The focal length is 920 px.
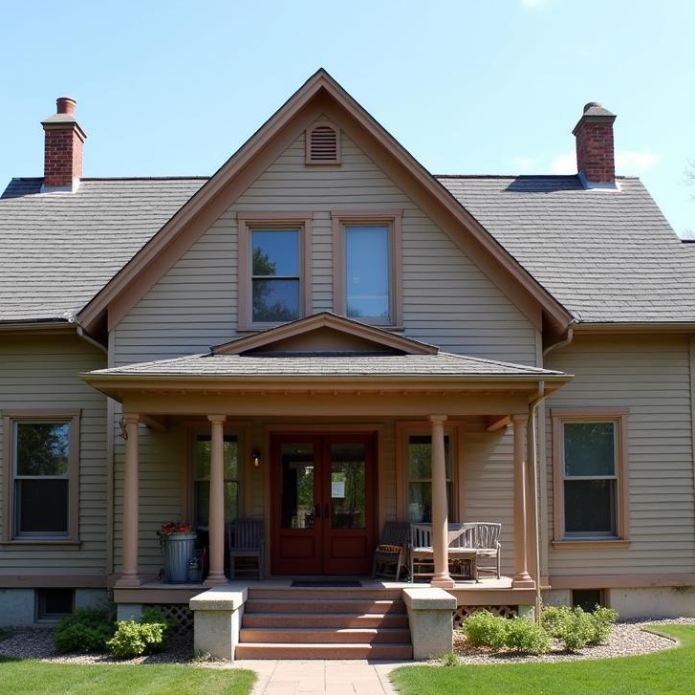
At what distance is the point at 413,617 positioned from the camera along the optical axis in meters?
10.7

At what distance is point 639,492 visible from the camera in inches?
561

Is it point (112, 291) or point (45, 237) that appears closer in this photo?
point (112, 291)

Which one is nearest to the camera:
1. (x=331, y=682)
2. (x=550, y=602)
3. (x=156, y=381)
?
(x=331, y=682)

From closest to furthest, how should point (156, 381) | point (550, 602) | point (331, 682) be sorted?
1. point (331, 682)
2. point (156, 381)
3. point (550, 602)

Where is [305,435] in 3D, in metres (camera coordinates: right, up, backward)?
(-0.65, -1.36, -14.13)

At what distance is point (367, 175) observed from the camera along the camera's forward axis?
1422 cm

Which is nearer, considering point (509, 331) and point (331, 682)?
point (331, 682)

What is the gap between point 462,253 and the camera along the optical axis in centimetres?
1411

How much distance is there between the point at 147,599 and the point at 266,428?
3.32 meters

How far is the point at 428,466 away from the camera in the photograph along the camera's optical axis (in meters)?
14.0

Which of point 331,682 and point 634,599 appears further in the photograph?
point 634,599

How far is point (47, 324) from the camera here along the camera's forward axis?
1377 centimetres

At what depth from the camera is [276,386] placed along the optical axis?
1171 cm

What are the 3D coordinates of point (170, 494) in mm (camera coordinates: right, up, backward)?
(-2661, -2214, -13670)

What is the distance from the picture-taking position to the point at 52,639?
12.5m

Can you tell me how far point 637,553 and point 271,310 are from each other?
6.71 meters

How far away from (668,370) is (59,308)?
9.54 m

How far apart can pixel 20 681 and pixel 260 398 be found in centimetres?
451

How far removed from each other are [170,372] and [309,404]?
6.08 feet

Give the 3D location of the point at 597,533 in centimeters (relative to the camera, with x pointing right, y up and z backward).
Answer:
(386, -289, -1428)

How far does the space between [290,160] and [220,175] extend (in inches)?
48.7

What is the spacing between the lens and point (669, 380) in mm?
14501
